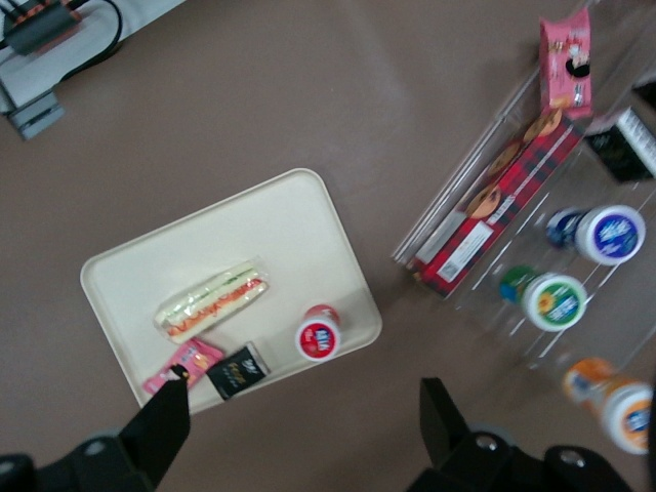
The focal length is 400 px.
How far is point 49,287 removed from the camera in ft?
1.897

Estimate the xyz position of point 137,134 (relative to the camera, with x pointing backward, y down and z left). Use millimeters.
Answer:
(-549, -157, 272)

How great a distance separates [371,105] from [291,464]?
537mm

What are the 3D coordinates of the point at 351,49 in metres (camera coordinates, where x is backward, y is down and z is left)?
(-0.525, -0.263, -0.025)

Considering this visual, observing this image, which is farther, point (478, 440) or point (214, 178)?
point (214, 178)

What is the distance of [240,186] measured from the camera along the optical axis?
55.1 cm

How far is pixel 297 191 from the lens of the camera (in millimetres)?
547

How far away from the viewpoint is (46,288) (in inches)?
22.78

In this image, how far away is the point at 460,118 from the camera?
0.529 meters

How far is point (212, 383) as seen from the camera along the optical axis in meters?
0.567

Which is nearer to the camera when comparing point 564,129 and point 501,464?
point 501,464

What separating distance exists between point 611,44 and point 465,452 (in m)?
0.620

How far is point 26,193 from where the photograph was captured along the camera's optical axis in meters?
0.565

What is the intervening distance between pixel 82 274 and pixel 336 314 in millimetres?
374

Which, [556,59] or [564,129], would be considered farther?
[556,59]

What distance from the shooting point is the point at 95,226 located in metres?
0.566

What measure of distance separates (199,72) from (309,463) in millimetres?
588

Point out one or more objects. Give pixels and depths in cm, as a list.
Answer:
- black packet [239,371]: 54.9 cm
- pink snack packet [185,365]: 54.4 cm
- red-lidded cup [319,334]: 48.3 cm
- cream-beige tray [288,227]: 55.3 cm
- sandwich [214,300]: 51.3 cm
